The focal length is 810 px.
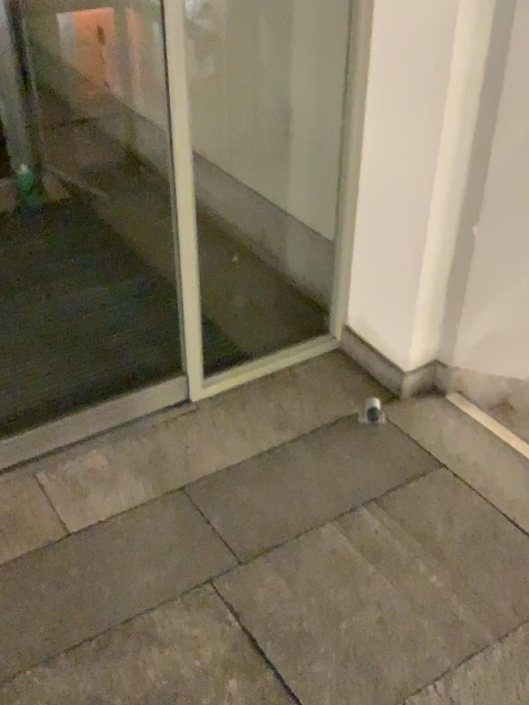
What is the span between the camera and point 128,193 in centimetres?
427

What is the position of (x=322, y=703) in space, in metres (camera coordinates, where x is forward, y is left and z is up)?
(1.89, -0.14, -0.83)

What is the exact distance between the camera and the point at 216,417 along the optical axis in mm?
2740

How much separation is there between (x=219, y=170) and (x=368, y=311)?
1366mm

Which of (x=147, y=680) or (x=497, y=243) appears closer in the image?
(x=147, y=680)

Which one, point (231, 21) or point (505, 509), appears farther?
point (231, 21)

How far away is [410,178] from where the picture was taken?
256 centimetres

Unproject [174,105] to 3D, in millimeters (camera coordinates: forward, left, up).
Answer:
(2313, 256, 700)

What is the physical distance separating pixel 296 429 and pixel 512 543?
782 millimetres

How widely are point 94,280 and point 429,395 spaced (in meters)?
1.53

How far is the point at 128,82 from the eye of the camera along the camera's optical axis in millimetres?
4532

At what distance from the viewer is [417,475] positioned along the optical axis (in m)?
2.53

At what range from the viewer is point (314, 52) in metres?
2.97

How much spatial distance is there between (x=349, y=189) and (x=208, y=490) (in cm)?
110

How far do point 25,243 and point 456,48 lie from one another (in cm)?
227

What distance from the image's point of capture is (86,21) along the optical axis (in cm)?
465

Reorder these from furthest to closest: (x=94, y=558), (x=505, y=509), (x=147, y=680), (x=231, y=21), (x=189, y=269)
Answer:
(x=231, y=21) → (x=189, y=269) → (x=505, y=509) → (x=94, y=558) → (x=147, y=680)

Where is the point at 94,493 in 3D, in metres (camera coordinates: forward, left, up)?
(2.45, 0.51, -0.43)

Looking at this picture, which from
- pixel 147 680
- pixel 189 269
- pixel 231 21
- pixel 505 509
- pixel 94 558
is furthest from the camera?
pixel 231 21

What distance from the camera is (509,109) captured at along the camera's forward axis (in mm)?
2426

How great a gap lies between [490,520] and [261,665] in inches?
32.6

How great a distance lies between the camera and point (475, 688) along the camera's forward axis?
1.93 m

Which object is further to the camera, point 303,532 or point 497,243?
point 497,243
